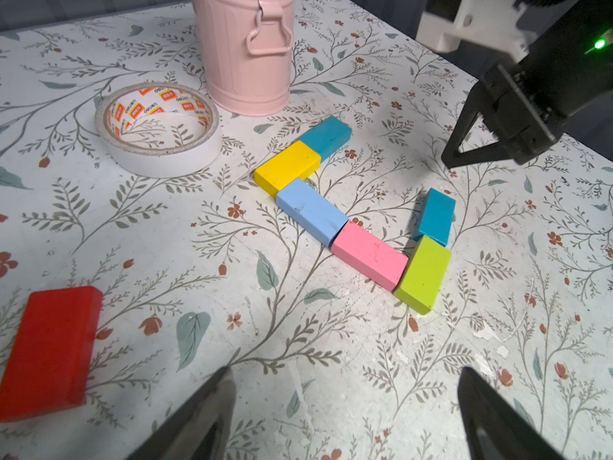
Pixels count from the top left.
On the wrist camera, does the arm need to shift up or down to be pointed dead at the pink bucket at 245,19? That's a move up.
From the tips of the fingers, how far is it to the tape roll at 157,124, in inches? The tape roll at 157,124 is 11.1 in away.
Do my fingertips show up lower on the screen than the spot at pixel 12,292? Yes.
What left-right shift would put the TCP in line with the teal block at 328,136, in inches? Close to 0.7 in to the left.
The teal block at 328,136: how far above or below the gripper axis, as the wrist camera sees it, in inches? Nudge it 1.6 in up.
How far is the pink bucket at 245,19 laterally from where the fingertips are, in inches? It comes to 3.3 in to the left.
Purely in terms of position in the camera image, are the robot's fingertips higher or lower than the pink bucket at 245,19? In the camera image, the robot's fingertips appear lower than the pink bucket at 245,19.
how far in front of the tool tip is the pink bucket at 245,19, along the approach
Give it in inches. 8.3 in or so.
